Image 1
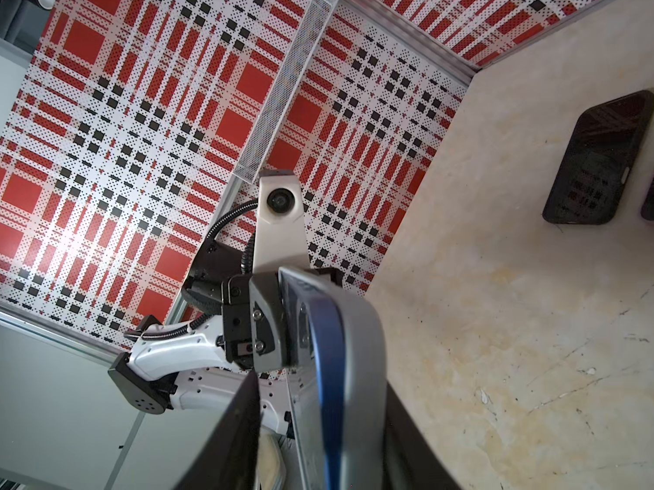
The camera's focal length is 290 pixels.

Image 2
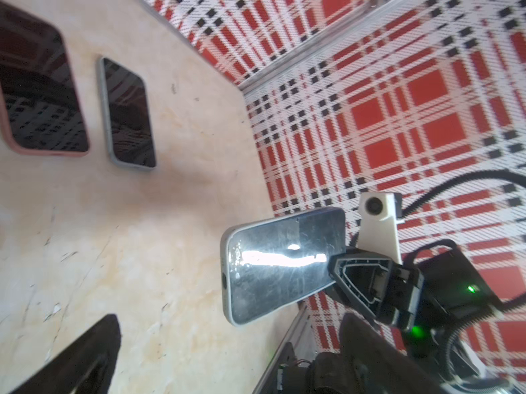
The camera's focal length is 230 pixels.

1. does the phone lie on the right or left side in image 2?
left
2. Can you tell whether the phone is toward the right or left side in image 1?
right
